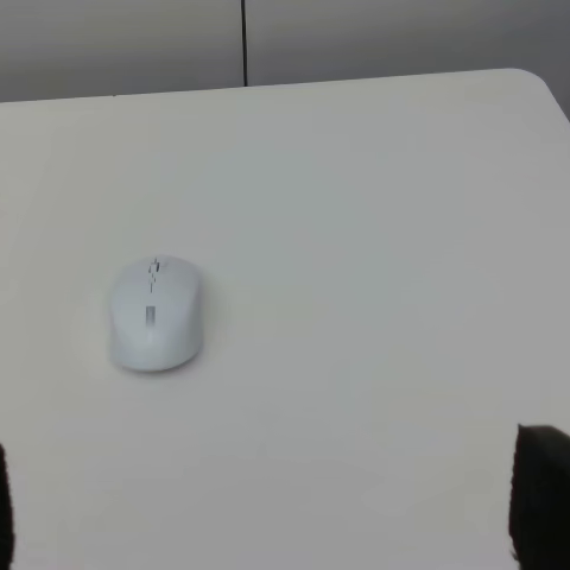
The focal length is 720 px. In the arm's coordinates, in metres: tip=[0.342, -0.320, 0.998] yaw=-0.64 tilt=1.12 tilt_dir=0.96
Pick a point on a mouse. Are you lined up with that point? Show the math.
Mouse: pixel (154, 316)
Going straight down, the gripper lands: below the image
Gap right in the image ~ -0.058 m
Gap up in the image ~ 0.236 m
Image right, in the arm's axes = (cos(yaw), sin(yaw)) = (cos(-0.64), sin(-0.64)) = (0.802, -0.597)
Image up, in the arm's axes = (-sin(yaw), cos(yaw)) = (0.597, 0.802)
Move = gap right * image right + gap up * image up = -0.058 * (0.802, -0.597) + 0.236 * (0.597, 0.802) = (0.094, 0.224) m
New position = tip + move = (0.342, -0.320) + (0.094, 0.224) = (0.436, -0.096) m
Length of the move = sqrt(0.094**2 + 0.224**2) = 0.243 m
Lined up (within 0.02 m)? 0.243 >= 0.02, so no
